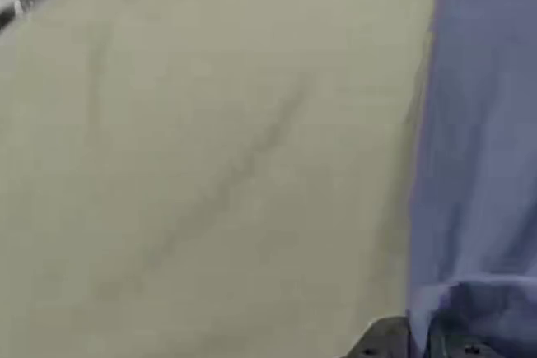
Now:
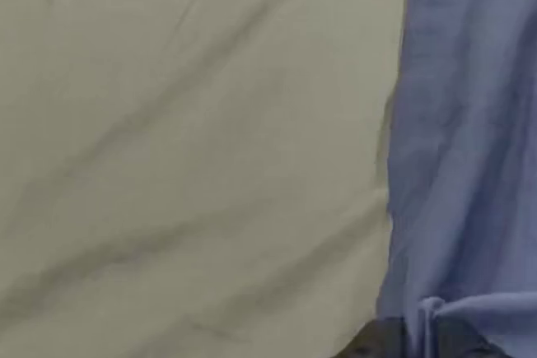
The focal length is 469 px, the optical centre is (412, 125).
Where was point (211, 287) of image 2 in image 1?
out of view
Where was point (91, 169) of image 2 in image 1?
[154, 275]
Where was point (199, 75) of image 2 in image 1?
[244, 173]
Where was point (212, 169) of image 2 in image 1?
[264, 274]
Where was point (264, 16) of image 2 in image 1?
[301, 102]
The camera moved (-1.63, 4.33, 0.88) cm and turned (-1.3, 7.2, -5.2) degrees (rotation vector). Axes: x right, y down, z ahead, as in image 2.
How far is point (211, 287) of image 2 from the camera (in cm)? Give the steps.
Match in image 1: out of view, so can't triangulate
Depth by eye ≈ 17.3 cm
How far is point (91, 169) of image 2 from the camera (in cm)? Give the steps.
Match in image 1: (154, 275)
Lens distortion: too large to triangulate
Depth by eye ≈ 20.6 cm
